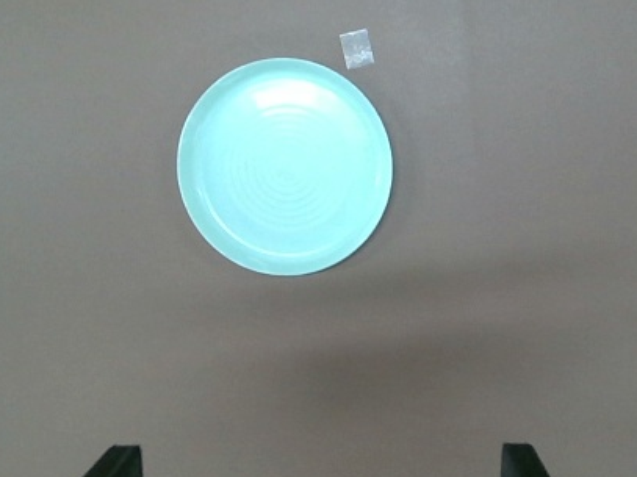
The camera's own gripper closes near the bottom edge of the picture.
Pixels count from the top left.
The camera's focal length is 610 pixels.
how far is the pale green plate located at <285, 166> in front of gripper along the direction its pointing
373 mm.
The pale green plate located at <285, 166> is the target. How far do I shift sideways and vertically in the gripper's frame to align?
Left: 56 mm, up: 84 mm.
